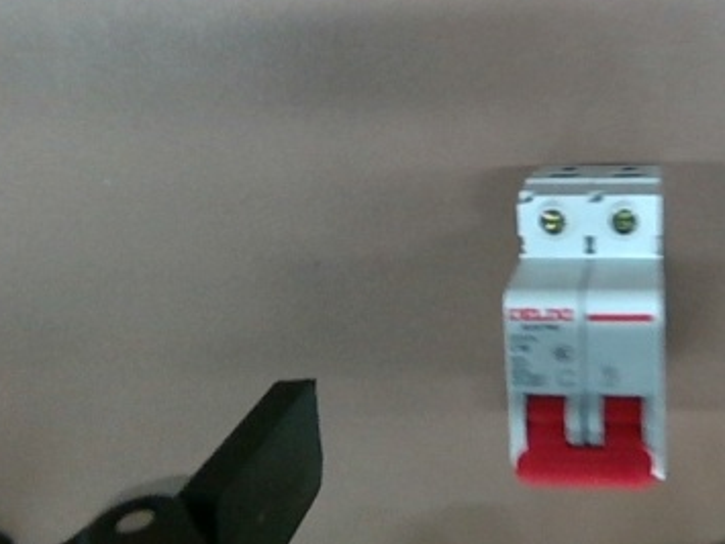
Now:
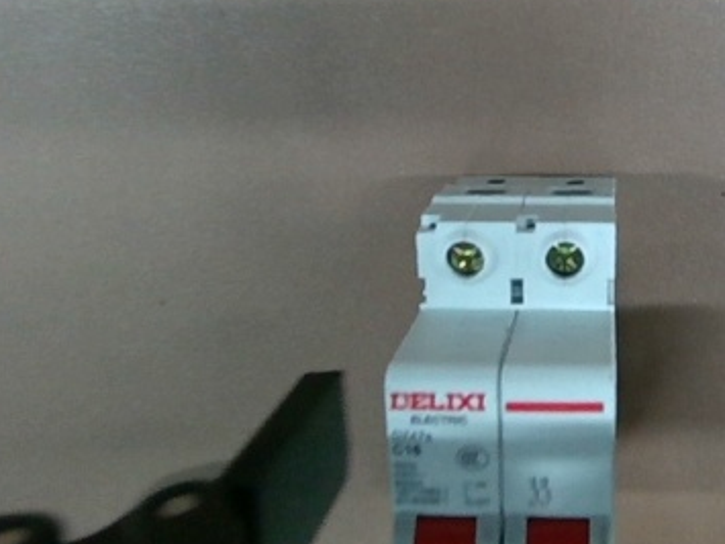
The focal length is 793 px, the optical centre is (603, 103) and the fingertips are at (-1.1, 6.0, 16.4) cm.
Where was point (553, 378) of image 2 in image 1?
[619, 298]
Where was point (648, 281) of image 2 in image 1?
[685, 244]
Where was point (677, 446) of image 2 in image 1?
[709, 373]
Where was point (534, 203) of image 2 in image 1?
[600, 182]
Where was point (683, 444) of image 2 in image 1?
[713, 372]
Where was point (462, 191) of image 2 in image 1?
[546, 175]
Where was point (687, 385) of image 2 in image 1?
[716, 325]
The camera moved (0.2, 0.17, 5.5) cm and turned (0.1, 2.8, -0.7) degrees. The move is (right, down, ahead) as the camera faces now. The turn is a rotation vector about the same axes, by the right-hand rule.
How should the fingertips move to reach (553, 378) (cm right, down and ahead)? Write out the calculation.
Same point in image 1: (619, 298)
Lens distortion: small
Without the rotation = (619, 298) rotated by (-0.1, -2.8, 0.7) degrees = (578, 299)
Shift in y = 299 − 378 = -79 px
Pixels from centre = 299 − 103 = 196 px
Depth = (focal length × move down − pixels from centre × move ahead) ÷ shift = (793 × 0.17 − 196 × 5.5) ÷ (-79) = (134.81 − 1078) ÷ (-79) = -943.19 ÷ (-79) = 11.9 cm
Right of the camera = (x − centre x) × depth ÷ focal length = (553 − 603) × 11.9 ÷ 793 = -0.8 cm
Down from the camera = (y − centre y) × depth ÷ focal length = (378 − 103) × 11.9 ÷ 793 = 4.1 cm
From the fingertips = (right, down, depth) − fingertips = (-0.8, 4.1, 11.9) − (-1.1, 6.0, 16.4) = (0.3, -1.9, -4.5) cm
Is that point where the fingertips would close? no
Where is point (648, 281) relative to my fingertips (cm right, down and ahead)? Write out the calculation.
Same point in image 1: (685, 244)
Lens distortion: small
Without the rotation = (685, 244) rotated by (-0.1, -2.8, 0.7) degrees = (644, 246)
Shift in y = 246 − 281 = -35 px
Pixels from centre = 246 − 103 = 143 px
Depth = (focal length × move down − pixels from centre × move ahead) ÷ shift = (793 × 0.17 − 143 × 5.5) ÷ (-35) = (134.81 − 786.5) ÷ (-35) = -651.69 ÷ (-35) = 18.6 cm
Right of the camera = (x − centre x) × depth ÷ focal length = (648 − 603) × 18.6 ÷ 793 = 1.1 cm
Down from the camera = (y − centre y) × depth ÷ focal length = (281 − 103) × 18.6 ÷ 793 = 4.2 cm
From the fingertips = (right, down, depth) − fingertips = (1.1, 4.2, 18.6) − (-1.1, 6.0, 16.4) = (2.2, -1.8, 2.2) cm
Is that point where the fingertips would close? no
